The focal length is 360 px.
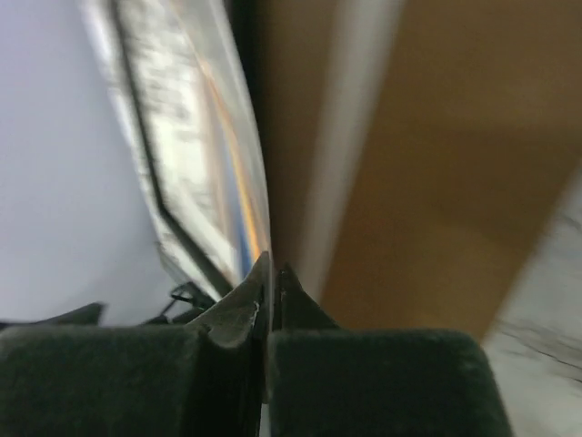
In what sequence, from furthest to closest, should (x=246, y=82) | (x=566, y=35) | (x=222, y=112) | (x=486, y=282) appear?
1. (x=222, y=112)
2. (x=246, y=82)
3. (x=486, y=282)
4. (x=566, y=35)

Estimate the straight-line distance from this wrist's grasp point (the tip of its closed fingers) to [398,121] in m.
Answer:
0.094

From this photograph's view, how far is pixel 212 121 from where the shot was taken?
0.357 meters

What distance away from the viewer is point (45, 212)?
676mm

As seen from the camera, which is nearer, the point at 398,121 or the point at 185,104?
the point at 398,121

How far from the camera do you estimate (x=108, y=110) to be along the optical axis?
693mm

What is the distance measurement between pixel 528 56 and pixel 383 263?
0.133 m

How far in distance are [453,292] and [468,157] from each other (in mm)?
74

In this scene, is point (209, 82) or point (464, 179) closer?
point (464, 179)

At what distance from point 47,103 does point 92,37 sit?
14.4 cm

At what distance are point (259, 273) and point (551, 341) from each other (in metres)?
0.134

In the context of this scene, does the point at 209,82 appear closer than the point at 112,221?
Yes

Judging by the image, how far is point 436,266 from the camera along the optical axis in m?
0.190

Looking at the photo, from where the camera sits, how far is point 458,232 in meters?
0.172

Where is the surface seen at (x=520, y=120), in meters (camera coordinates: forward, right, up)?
(0.133, 0.086, 0.038)

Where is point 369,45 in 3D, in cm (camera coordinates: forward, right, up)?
(17.5, 3.7, 8.7)

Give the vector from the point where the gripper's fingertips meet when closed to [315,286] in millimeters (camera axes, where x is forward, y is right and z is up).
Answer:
(155, 24, -36)

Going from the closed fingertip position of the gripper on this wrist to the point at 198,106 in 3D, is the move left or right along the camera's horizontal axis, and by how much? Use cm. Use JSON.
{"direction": "left", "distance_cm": 9.4}

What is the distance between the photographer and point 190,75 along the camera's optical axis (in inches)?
14.22

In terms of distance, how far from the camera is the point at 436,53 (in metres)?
0.150

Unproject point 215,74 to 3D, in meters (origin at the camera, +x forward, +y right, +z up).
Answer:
(0.311, -0.068, 0.129)

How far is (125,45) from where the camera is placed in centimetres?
50.1

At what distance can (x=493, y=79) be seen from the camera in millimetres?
136

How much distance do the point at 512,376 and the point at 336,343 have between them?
19.0 cm

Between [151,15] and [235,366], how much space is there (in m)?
0.451

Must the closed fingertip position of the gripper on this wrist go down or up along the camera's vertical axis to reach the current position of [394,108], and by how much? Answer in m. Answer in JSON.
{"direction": "up", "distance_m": 0.075}

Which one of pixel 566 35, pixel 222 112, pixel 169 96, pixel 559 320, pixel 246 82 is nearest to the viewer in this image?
pixel 566 35
